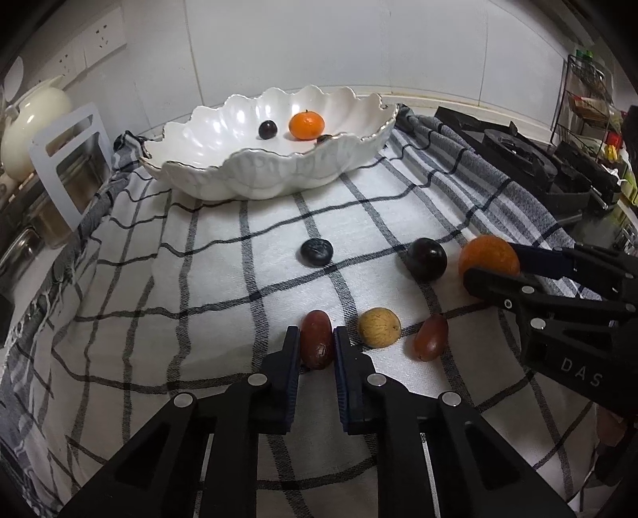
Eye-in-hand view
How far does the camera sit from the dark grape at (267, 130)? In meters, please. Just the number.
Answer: 0.291
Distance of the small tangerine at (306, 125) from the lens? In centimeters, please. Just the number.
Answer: 27.0
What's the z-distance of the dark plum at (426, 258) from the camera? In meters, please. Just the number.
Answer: 0.143
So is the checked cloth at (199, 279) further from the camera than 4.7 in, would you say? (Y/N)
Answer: Y.
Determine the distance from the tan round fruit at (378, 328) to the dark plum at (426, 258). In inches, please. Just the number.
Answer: 2.3
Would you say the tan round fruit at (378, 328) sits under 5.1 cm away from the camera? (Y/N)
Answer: N.
